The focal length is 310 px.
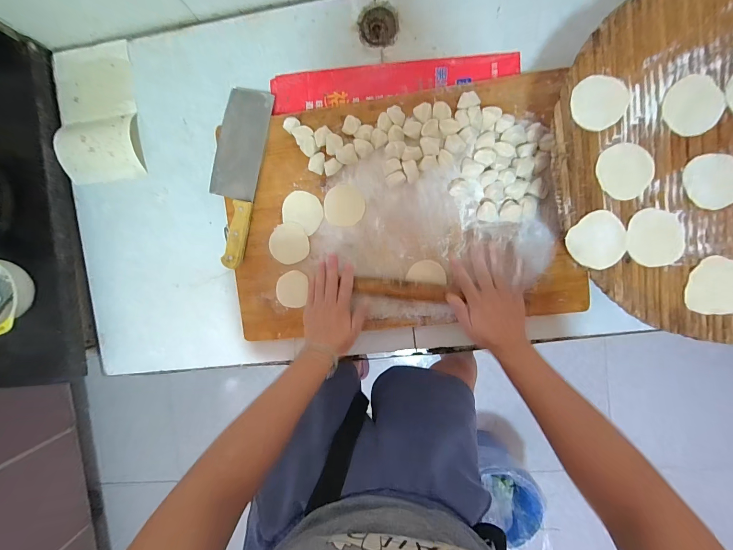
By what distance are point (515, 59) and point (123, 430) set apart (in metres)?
2.101

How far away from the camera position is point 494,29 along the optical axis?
492mm

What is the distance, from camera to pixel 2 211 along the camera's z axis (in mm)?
481

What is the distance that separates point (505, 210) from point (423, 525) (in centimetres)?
41.8

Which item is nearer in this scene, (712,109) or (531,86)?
(712,109)

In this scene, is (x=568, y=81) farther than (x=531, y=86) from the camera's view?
No

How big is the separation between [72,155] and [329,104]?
46.8cm

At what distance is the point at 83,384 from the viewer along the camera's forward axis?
1.391 metres

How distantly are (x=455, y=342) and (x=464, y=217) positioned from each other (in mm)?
212

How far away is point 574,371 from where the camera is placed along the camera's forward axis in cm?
125.8

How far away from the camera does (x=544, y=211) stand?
47.3cm

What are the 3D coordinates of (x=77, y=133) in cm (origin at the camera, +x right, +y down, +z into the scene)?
(-49.9, -24.4, 53.2)

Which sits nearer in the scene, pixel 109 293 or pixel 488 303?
pixel 488 303

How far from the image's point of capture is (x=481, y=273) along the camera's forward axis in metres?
0.453

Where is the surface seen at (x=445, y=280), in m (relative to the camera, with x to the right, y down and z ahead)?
(0.126, 0.010, 0.491)

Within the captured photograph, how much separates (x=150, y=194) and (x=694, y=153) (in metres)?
0.797

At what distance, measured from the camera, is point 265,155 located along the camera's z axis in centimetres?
50.6

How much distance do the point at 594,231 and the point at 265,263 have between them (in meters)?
0.475

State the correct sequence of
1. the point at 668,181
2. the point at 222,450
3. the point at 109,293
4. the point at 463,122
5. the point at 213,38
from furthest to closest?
1. the point at 109,293
2. the point at 213,38
3. the point at 463,122
4. the point at 668,181
5. the point at 222,450

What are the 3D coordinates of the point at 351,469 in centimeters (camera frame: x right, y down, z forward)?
(-1.9, 25.1, 39.7)

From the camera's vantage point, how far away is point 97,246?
579 millimetres

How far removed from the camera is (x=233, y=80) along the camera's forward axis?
0.529 meters

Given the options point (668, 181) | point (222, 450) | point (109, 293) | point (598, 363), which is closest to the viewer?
point (222, 450)
